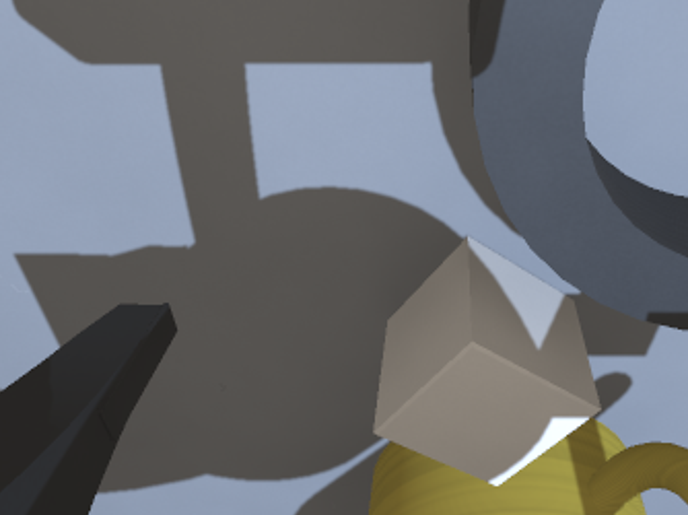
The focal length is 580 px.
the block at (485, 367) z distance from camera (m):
0.106
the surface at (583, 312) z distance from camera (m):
0.137
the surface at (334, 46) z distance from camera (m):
0.106
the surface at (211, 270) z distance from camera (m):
0.145
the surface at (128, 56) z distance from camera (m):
0.114
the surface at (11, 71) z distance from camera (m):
0.120
